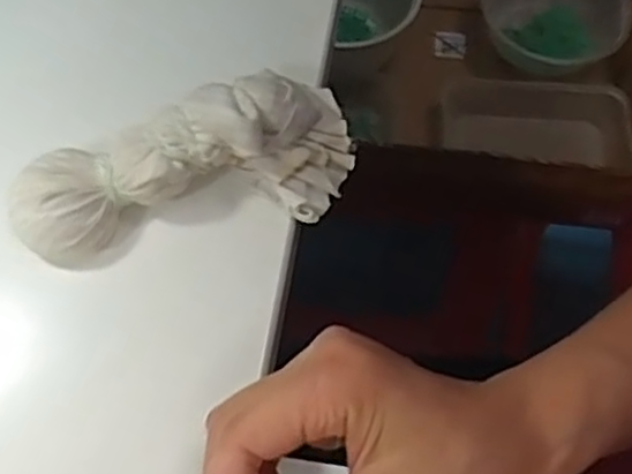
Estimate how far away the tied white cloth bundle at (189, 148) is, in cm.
36.5
